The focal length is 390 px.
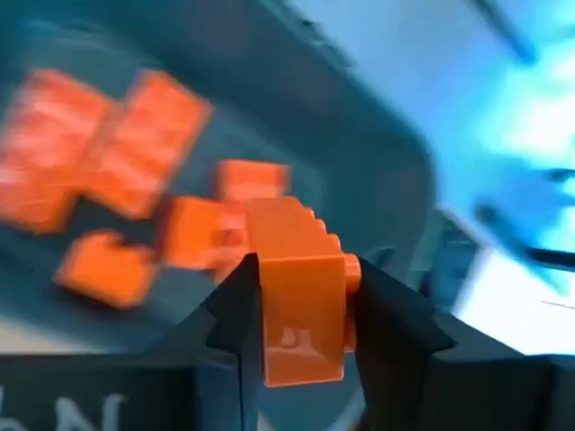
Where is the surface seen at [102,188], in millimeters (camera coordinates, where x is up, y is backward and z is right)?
(13, -177, -87)

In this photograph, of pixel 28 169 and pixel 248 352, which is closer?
pixel 248 352

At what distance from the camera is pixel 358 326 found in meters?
0.090

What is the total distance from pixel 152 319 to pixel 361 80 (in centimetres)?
15.8

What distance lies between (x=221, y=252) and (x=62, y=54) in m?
0.124

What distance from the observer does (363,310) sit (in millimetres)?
86

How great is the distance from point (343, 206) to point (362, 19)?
13.4 cm

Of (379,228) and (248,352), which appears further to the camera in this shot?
(379,228)

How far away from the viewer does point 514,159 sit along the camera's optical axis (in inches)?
14.19

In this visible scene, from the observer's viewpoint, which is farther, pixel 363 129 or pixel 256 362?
pixel 363 129

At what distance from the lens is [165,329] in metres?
0.209

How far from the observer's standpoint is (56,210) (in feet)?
0.551

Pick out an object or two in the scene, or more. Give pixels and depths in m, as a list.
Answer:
- orange block [298, 298]: 0.089 m

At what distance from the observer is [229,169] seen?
20.6 cm

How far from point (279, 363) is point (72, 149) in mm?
139

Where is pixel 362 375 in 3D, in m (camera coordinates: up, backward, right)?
(-0.036, -0.089, 0.017)

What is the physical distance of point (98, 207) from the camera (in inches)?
7.37

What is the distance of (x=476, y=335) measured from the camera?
6.8cm
